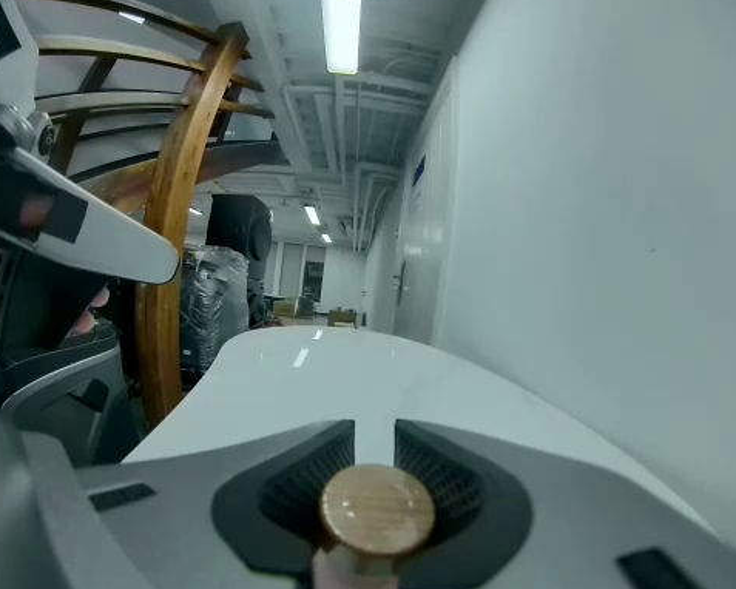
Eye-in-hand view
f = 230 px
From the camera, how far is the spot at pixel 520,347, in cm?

approx. 42.8 centimeters

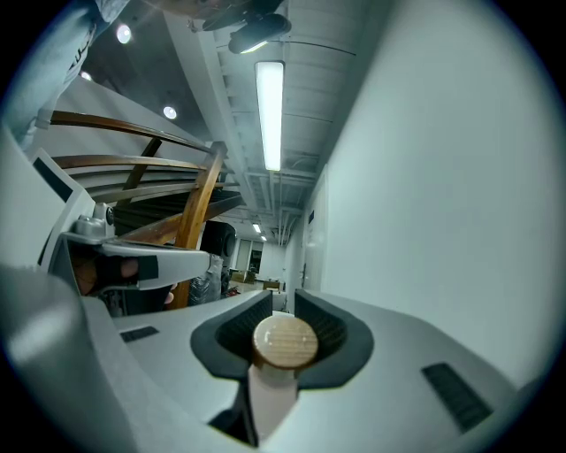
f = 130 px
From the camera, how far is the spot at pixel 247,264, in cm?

approx. 397.8 centimeters

